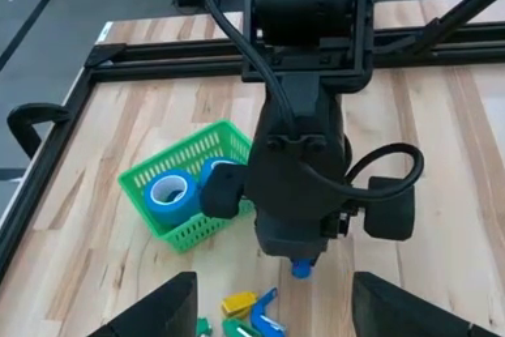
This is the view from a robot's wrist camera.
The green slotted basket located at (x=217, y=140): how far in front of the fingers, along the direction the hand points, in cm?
Around 43.1 cm forward.
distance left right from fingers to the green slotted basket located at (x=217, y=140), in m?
Roughly 0.039 m left.
